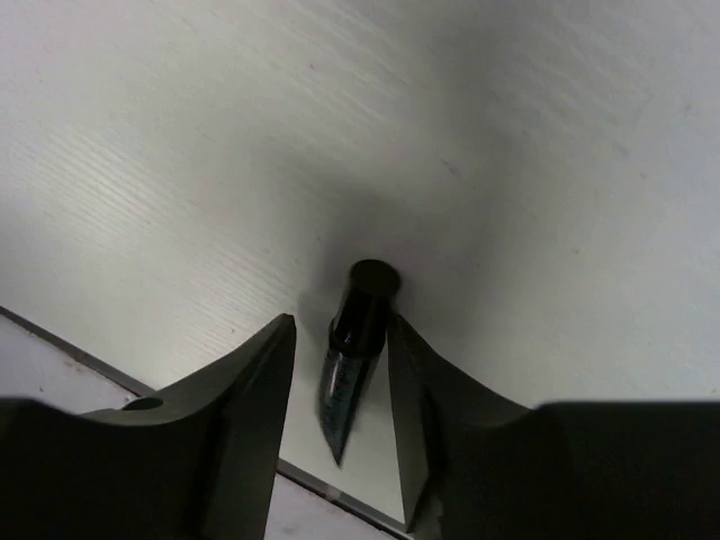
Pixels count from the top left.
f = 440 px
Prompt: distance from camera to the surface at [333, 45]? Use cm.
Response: Somewhere near 9.8 cm.

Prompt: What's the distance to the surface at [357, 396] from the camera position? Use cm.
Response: I'd estimate 15.2 cm.

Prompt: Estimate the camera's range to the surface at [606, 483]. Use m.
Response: Around 0.030 m.

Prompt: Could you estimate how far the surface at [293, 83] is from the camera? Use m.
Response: Around 0.106 m.

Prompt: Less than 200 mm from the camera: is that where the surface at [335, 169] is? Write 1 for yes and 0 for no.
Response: 1

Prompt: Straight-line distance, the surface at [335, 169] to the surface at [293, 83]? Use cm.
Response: approx 2.3 cm

